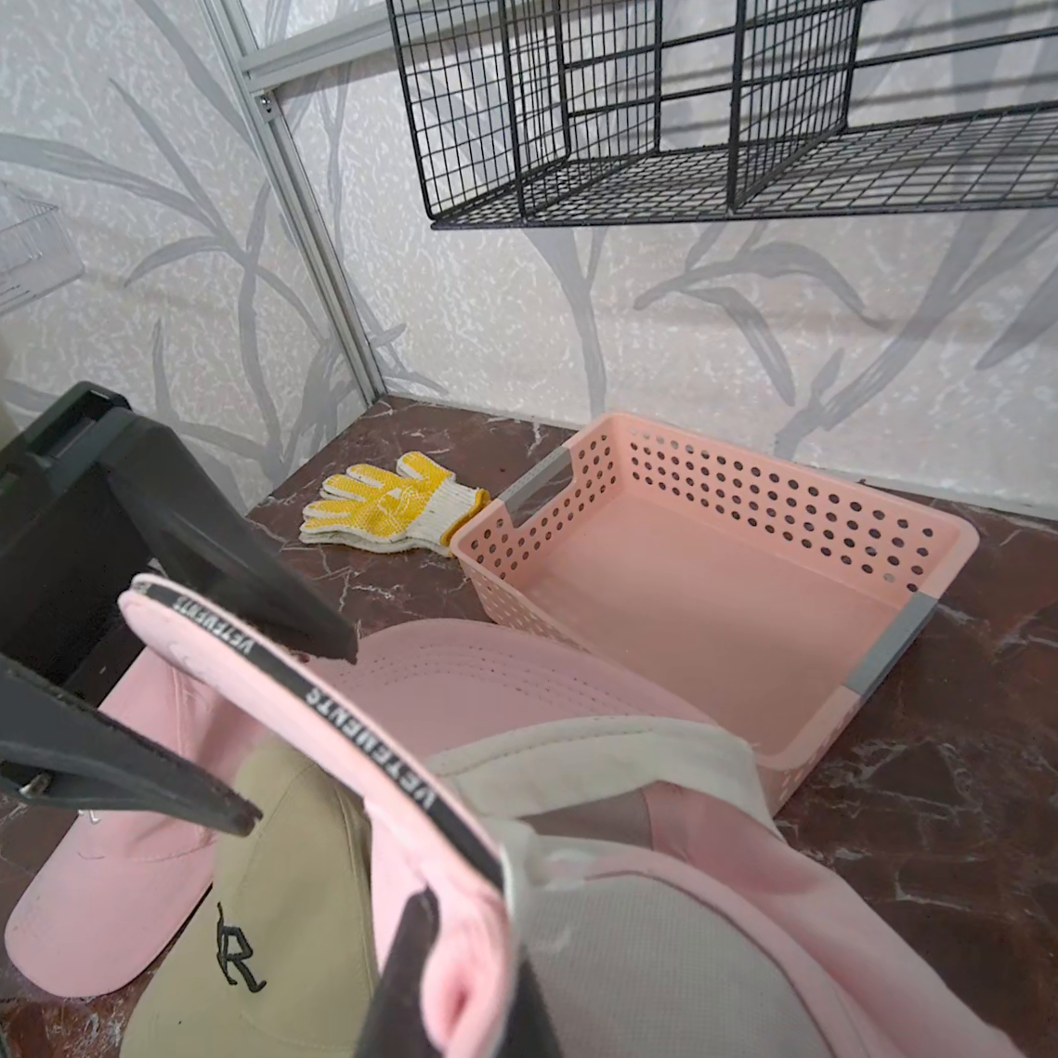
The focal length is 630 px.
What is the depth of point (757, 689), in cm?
43.5
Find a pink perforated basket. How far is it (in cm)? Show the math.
Location: (754, 578)
Edge pixels: (555, 454), (884, 674)
Size in the image = √((884 − 555)² + (674 − 454)²) = 396 px
True size ≈ 29.9 cm
Distance = focal length × true size ÷ size in the image = 630 × 29.9 ÷ 396 = 47.6 cm
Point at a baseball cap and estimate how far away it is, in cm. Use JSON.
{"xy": [246, 1019], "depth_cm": 37.0}
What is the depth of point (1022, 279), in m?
0.426
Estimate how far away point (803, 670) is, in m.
0.435
